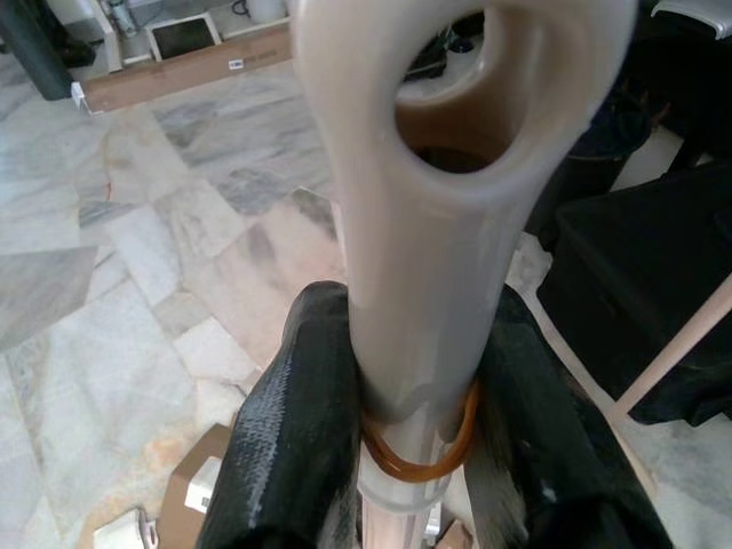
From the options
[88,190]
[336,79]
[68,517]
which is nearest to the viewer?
[336,79]

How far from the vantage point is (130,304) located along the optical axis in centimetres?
108.3

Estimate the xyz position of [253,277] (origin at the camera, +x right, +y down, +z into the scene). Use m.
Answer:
(-0.282, 0.012, 1.106)

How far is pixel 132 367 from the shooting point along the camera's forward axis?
0.98 m

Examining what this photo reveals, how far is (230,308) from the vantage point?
1055 mm

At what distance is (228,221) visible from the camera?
1224 millimetres

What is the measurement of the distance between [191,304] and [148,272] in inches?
6.56

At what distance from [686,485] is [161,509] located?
890 mm

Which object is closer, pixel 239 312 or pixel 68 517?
pixel 68 517

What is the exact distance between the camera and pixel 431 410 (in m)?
0.07

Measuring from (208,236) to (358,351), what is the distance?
3.964ft

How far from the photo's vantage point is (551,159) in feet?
0.28

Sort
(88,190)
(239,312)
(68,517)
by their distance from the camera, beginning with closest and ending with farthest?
(68,517) → (239,312) → (88,190)

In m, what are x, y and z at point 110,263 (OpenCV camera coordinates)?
(-0.658, -0.022, 1.165)

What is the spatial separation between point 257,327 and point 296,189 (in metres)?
0.44

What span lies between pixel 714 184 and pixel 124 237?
1344 millimetres

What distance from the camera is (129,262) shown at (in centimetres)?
116.3

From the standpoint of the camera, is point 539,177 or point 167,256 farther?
point 167,256

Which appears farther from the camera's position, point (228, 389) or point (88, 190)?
point (88, 190)

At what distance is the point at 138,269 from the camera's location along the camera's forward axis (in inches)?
45.18

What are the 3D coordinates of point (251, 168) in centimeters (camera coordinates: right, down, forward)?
(-35.0, -30.1, 134.7)

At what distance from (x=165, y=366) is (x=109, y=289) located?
28.5 cm

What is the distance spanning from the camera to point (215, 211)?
125.2 centimetres
